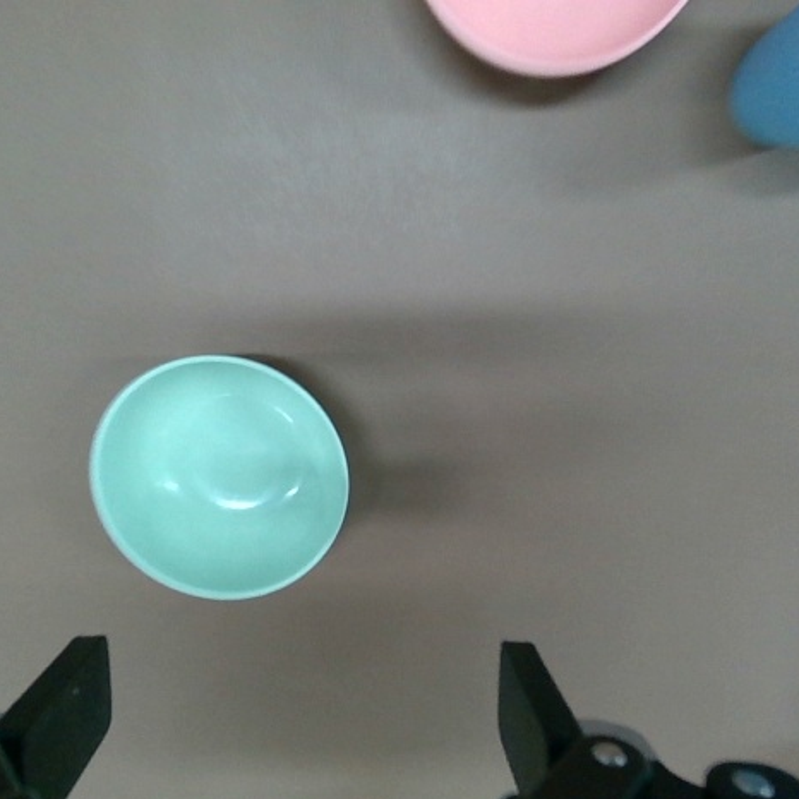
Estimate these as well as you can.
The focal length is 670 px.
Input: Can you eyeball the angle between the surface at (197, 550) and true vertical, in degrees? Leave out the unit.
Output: 31
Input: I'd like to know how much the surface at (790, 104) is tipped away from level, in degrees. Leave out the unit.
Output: 84
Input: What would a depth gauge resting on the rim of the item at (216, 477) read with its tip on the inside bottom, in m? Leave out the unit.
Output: 0.04
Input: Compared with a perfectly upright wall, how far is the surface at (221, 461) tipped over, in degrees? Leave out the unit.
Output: 84
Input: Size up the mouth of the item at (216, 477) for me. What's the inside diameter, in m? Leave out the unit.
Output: 0.12
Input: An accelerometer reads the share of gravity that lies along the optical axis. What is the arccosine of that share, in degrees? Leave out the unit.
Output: 14
